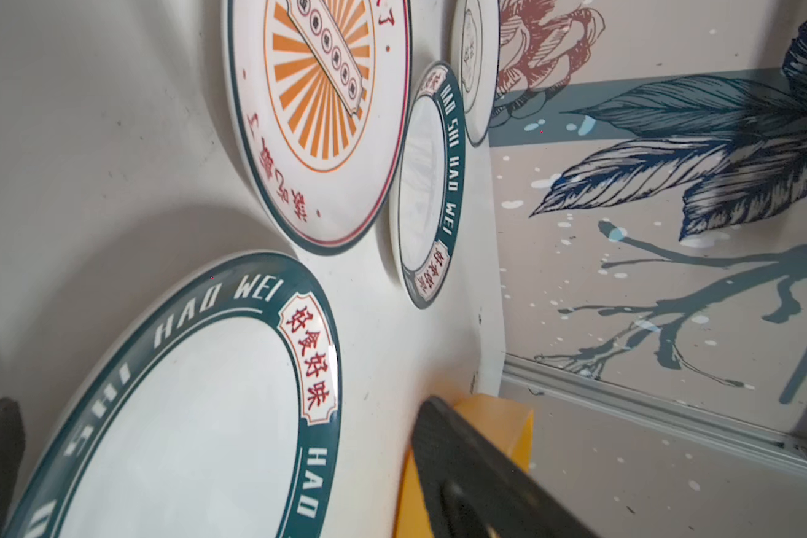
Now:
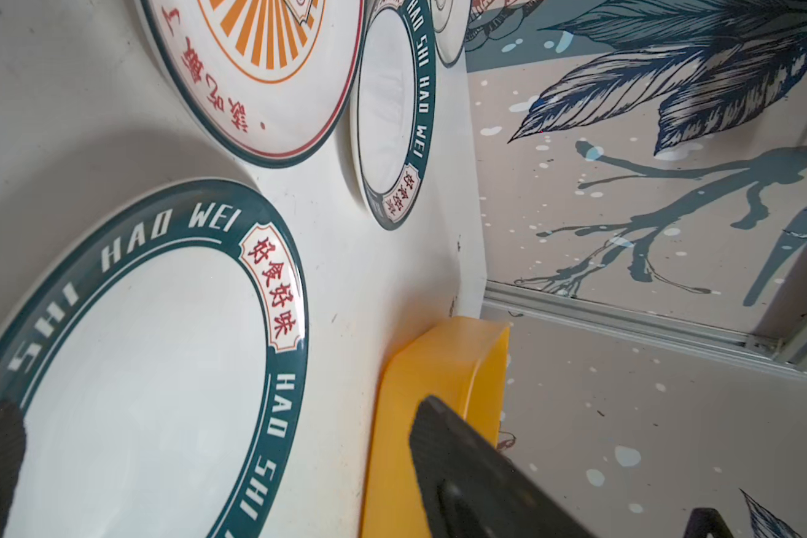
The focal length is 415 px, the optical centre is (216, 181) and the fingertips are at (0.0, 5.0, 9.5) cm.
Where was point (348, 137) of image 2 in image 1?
[386, 216]
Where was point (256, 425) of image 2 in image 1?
[286, 502]
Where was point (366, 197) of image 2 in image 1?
[402, 275]
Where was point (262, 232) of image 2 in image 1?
[301, 301]
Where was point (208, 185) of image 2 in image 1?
[256, 258]
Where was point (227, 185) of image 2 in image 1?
[273, 257]
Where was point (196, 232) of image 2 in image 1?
[240, 303]
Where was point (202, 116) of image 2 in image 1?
[275, 212]
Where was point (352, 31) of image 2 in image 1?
[396, 123]
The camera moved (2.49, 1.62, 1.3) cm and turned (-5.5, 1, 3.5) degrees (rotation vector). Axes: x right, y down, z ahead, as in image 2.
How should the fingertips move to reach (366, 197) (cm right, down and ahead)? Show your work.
In image 1: (402, 275)
Lens distortion: small
Without the rotation = (402, 275) rotated by (5.5, -1, -3.5) degrees = (395, 222)
Disparity in x = 395 - 366 = 29 px
Pixels from centre = 395 - 216 = 179 px
Depth = (focal length * move right - pixels from centre * move ahead) / disparity = (415 * 2.49 - 179 * 1.3) / 29 = (1033.35 - 232.7) / 29 = 800.65 / 29 = 27.6 cm
Right of the camera = (x - centre x) * depth / focal length = (366 - 216) * 27.6 / 415 = 10.0 cm
Down from the camera = (y - centre y) * depth / focal length = (197 - 181) * 27.6 / 415 = 1.1 cm
Offset = (right, down, depth) - fingertips = (10.0, 1.1, 27.6) - (0.0, 5.0, 9.5) = (10.0, -3.9, 18.1) cm
If I closed now, would that point be between the fingertips? no
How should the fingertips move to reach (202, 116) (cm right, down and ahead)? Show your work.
In image 1: (275, 212)
Lens distortion: small
Without the rotation = (275, 212) rotated by (5.5, -1, -3.5) degrees = (268, 169)
Disparity in x = 268 - 202 = 66 px
Pixels from centre = 268 - 216 = 52 px
Depth = (focal length * move right - pixels from centre * move ahead) / disparity = (415 * 2.49 - 52 * 1.3) / 66 = (1033.35 - 67.6) / 66 = 965.75 / 66 = 14.6 cm
Right of the camera ≈ -0.5 cm
Down from the camera ≈ -2.1 cm
Offset = (right, down, depth) - fingertips = (-0.5, -2.1, 14.6) - (0.0, 5.0, 9.5) = (-0.5, -7.1, 5.1) cm
If I closed now, would that point be between the fingertips? no
